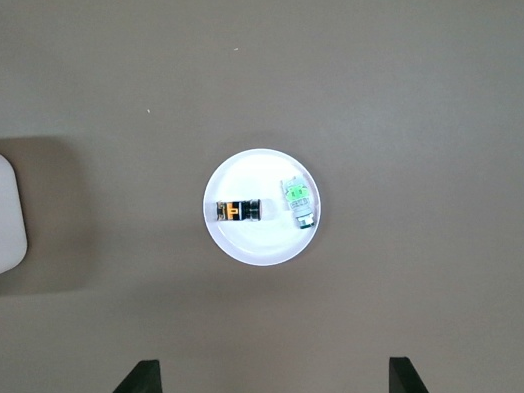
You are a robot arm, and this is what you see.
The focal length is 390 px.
What's the actual width across the small pale pink plate @ <263, 249>? (Unit: mm) Digits only.
Answer:
186
Estimate how far from the lens the small pale pink plate @ <263, 249> is. (Unit: mm) Digits only.
Answer:
629
What's the z-distance of the orange switch @ <238, 211> from the camera? (Unit: mm) Digits only.
Answer:
591
